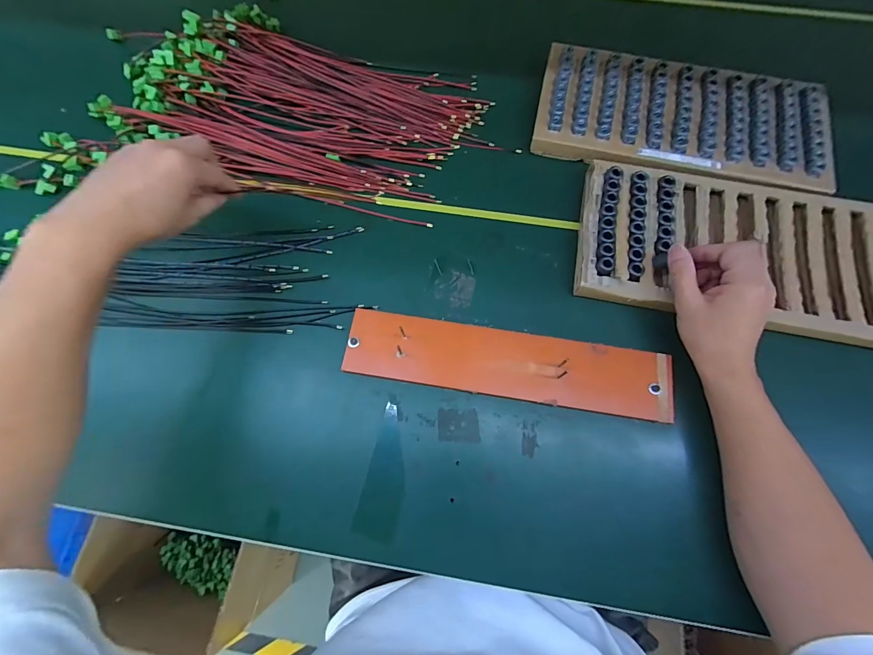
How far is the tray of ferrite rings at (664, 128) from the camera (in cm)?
48.1
